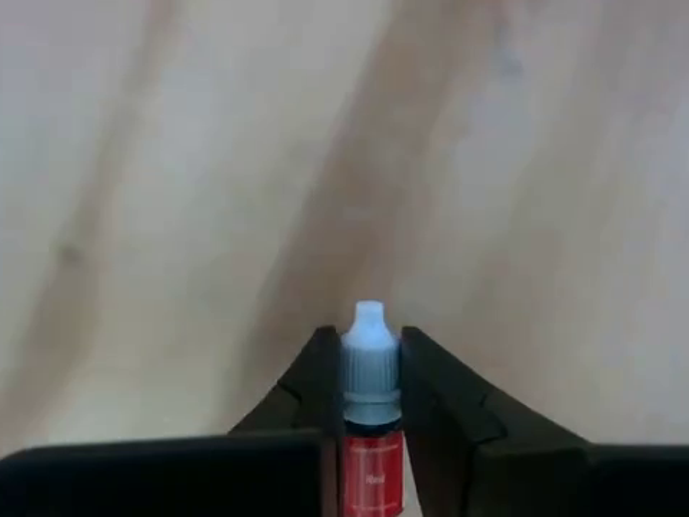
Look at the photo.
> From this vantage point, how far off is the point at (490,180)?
About 4.3 inches.
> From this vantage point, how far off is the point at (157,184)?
About 4.0 inches.
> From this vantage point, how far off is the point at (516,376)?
About 4.7 inches.
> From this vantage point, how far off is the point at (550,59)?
About 4.1 inches.
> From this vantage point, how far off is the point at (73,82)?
About 3.7 inches.
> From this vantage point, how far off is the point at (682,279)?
About 4.7 inches.
